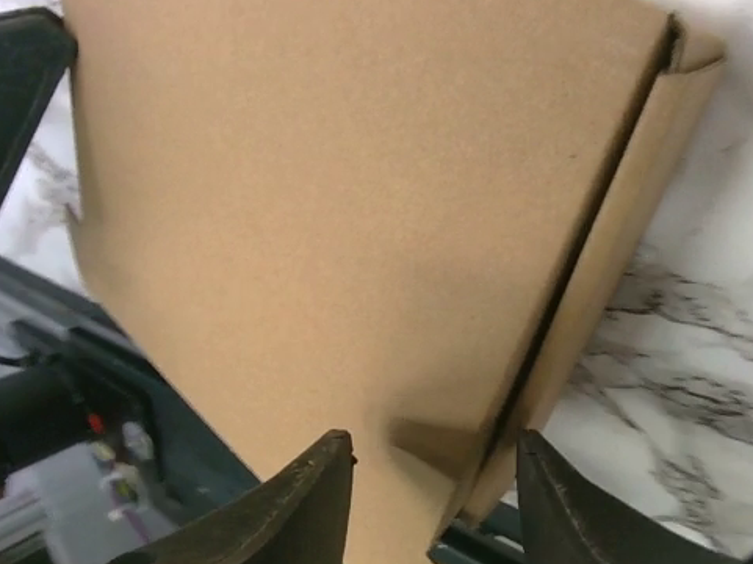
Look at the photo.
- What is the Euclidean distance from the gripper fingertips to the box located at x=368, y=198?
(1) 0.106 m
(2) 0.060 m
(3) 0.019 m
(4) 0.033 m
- 2
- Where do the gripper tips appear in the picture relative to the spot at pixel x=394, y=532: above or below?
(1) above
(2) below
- 1
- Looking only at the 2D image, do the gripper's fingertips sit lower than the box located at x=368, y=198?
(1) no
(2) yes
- 2
